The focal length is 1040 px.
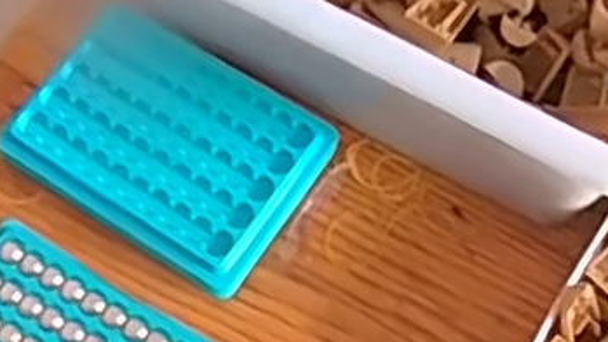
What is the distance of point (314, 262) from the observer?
0.481m

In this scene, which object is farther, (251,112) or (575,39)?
(251,112)

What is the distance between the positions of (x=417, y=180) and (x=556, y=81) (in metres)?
0.087

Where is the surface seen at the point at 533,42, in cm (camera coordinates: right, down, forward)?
(9.6, -5.3, 43.7)

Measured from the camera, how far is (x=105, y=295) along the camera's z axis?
0.466m

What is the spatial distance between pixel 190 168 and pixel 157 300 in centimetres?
6.2

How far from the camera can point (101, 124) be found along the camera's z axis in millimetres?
479

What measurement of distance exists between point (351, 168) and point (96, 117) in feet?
0.397

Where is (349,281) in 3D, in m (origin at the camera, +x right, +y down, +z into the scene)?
(0.021, 0.051, 0.475)

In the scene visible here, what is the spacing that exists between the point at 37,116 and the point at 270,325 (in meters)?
0.143

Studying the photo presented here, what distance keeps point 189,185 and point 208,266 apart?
39mm

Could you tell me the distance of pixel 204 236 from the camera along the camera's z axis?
0.457 metres

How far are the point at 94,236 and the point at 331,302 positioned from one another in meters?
0.115

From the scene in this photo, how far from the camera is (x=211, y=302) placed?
467 mm

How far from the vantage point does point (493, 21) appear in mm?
437

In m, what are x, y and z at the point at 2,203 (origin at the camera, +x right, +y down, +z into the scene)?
(-0.142, 0.015, 0.491)

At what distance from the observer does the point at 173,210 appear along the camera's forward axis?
1.516ft

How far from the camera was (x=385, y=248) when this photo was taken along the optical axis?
0.478 meters

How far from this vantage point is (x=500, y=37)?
43.5 cm
